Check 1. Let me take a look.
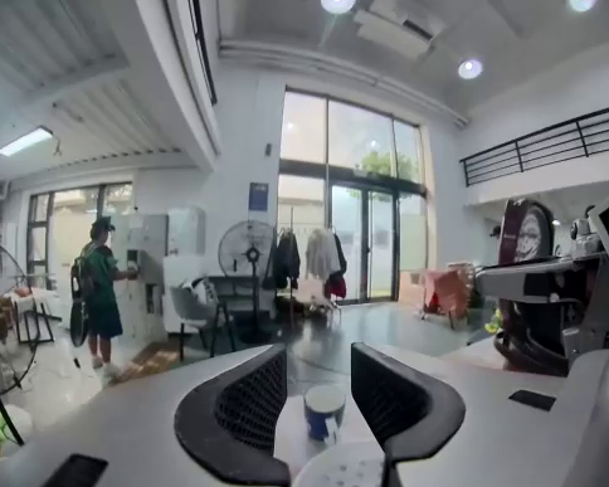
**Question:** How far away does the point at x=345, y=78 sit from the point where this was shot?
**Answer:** 3.28 m

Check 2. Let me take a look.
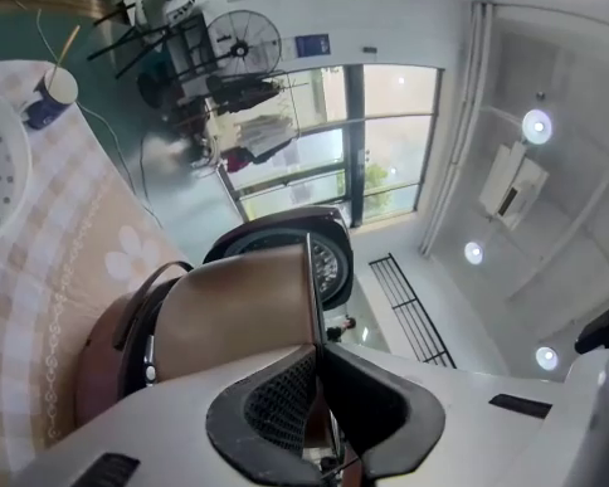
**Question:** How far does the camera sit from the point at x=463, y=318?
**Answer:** 3.76 m

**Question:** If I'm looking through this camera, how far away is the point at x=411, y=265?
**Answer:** 5.06 m

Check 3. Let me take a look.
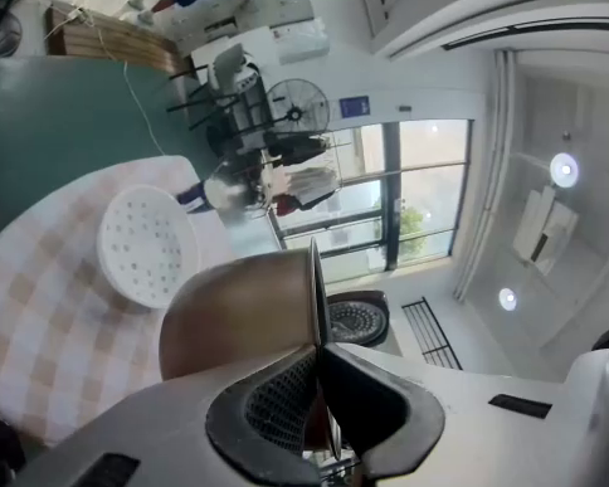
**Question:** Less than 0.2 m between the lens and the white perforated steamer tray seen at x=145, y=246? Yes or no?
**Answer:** No

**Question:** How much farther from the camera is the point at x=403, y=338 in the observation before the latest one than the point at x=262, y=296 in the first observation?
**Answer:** 1.03 m

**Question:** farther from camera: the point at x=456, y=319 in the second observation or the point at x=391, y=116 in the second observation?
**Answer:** The point at x=456, y=319 in the second observation

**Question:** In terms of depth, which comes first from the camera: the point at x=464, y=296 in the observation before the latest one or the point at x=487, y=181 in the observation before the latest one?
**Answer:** The point at x=487, y=181 in the observation before the latest one

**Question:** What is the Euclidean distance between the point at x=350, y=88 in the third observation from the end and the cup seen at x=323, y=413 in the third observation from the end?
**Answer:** 4.75 m

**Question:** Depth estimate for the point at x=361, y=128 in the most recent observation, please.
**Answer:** 2.80 m

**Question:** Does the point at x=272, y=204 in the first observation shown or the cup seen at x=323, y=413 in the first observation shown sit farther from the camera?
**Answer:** The point at x=272, y=204 in the first observation shown

